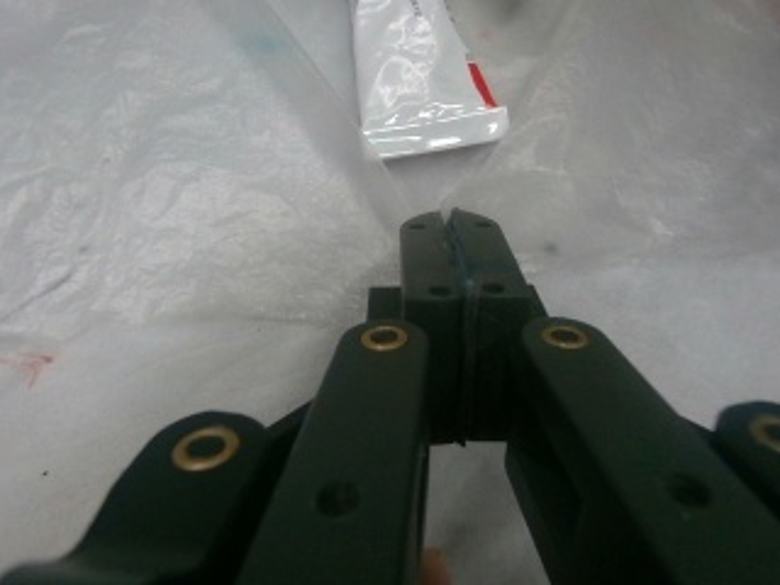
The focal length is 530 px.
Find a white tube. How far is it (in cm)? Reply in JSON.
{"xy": [430, 110], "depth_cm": 12.0}
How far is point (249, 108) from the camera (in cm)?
12.5
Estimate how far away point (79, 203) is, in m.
0.113
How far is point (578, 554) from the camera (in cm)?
6.1
